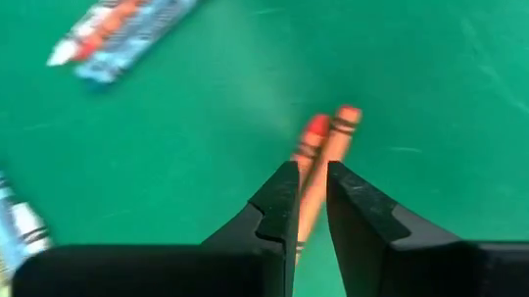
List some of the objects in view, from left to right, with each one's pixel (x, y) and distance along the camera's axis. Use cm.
1. orange crayon: [315, 131], 14.8 cm
2. orange crayon: [347, 119], 14.7 cm

